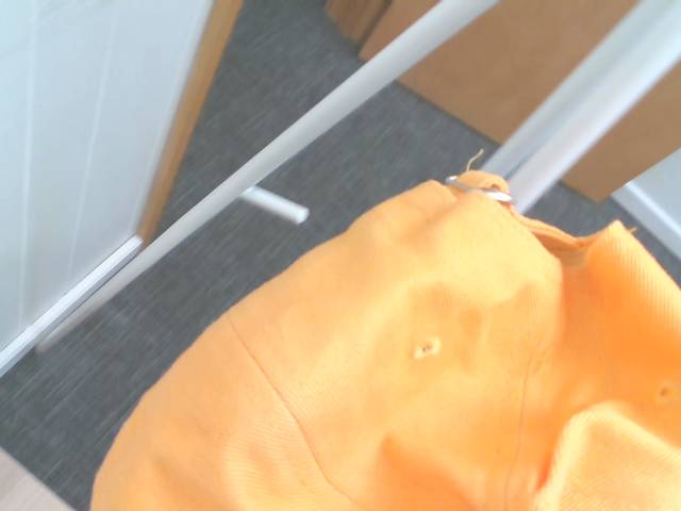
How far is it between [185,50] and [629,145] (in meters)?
1.41

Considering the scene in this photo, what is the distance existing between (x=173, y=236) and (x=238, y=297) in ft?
2.52

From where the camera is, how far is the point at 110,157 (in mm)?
850

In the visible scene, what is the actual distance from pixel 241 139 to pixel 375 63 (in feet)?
3.97

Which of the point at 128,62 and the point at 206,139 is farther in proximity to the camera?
the point at 206,139

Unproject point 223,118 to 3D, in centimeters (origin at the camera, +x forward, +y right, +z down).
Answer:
(156.4, -28.5, -31.7)

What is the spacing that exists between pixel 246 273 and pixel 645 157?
116.2cm

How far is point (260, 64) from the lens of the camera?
1.67 metres

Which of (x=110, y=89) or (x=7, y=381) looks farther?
(x=7, y=381)

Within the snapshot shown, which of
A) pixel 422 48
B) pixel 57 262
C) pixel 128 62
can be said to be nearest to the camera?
pixel 422 48

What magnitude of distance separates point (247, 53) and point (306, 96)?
0.606 ft

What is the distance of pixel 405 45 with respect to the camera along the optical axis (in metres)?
0.37

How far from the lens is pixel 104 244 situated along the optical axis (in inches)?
45.09

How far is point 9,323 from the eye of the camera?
3.391ft

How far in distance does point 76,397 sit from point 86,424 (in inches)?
2.12

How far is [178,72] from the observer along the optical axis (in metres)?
0.82

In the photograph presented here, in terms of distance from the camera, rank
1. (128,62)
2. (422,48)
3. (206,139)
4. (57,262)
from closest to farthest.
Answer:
(422,48) → (128,62) → (57,262) → (206,139)

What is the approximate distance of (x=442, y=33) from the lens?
0.35 meters

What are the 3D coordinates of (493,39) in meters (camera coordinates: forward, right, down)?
(1.667, 0.388, -0.538)

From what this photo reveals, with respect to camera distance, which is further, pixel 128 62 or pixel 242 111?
pixel 242 111

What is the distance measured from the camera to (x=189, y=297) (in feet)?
4.50

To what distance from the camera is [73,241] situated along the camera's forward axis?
99.2 cm

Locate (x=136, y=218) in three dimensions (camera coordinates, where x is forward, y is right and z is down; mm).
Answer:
(1192, -377, -57)
